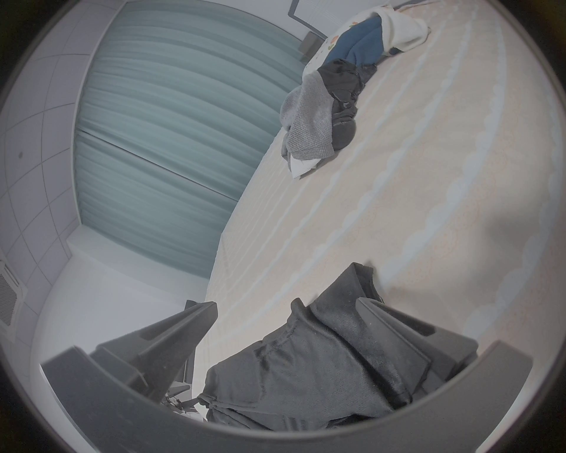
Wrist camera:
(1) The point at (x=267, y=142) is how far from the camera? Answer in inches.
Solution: It's about 51.7 inches away.
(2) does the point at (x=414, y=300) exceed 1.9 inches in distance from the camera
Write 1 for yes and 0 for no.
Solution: 1
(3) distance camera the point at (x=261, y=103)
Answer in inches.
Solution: It's 43.2 inches away.
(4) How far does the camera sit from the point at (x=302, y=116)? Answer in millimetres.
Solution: 224 millimetres from the camera.
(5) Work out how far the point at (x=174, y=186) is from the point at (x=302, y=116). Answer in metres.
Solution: 1.714 metres
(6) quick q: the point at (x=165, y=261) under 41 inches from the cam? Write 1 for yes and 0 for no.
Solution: 0
